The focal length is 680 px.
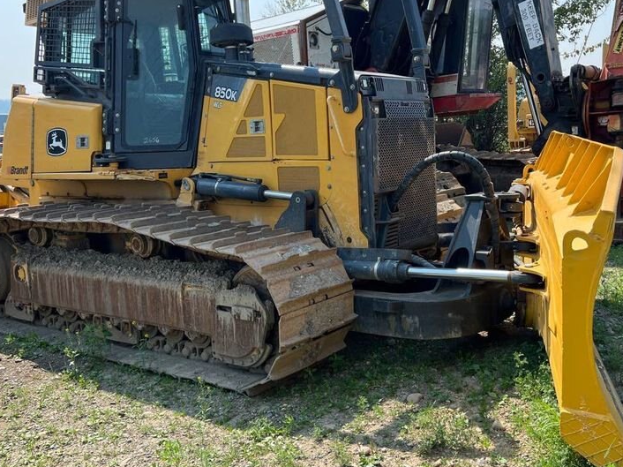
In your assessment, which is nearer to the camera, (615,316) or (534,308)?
(534,308)

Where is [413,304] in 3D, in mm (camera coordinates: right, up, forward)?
(672, -465, 4461)

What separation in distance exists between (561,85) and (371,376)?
4.83 m

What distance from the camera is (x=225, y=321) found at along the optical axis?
15.3 feet

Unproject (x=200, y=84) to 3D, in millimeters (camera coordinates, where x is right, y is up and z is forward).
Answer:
(-901, 1219, 5612)

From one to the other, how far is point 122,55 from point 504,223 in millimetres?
3457

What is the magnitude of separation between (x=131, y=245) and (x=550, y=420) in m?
3.44

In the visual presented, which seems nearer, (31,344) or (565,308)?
(565,308)

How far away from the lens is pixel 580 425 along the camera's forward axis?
2.97 meters

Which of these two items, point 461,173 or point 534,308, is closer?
point 534,308

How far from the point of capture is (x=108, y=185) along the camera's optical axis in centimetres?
623

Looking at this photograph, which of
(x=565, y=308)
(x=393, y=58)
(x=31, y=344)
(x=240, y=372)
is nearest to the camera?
(x=565, y=308)

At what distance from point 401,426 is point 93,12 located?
4286mm

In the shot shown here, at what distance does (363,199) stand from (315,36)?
6.08 metres

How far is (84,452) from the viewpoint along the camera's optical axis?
3.89 metres

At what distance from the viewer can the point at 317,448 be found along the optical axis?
12.2 ft

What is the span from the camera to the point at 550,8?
7.26 meters

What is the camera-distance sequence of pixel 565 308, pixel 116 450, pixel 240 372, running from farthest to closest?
pixel 240 372, pixel 116 450, pixel 565 308

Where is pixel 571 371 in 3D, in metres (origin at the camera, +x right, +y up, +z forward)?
(1.15, -0.61, 2.96)

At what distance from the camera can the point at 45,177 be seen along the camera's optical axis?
6.34 meters

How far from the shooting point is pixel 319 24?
33.7 ft

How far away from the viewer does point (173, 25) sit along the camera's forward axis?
5660 mm

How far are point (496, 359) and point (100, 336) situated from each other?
10.1ft
